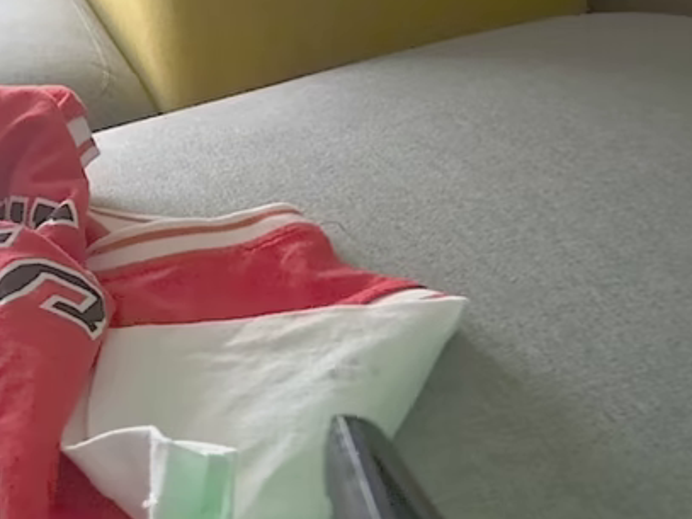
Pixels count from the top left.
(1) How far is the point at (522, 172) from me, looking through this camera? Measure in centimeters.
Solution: Looks like 35.3 centimeters.
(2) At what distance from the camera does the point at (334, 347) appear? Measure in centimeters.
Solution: About 22.7 centimeters from the camera.
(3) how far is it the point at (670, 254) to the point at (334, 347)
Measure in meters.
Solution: About 0.124 meters, straight-line.
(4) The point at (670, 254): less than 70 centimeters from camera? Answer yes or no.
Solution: yes
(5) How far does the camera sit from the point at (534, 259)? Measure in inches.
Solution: 11.7 inches from the camera.
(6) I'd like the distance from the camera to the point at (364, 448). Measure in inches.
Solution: Somewhere near 3.8 inches.
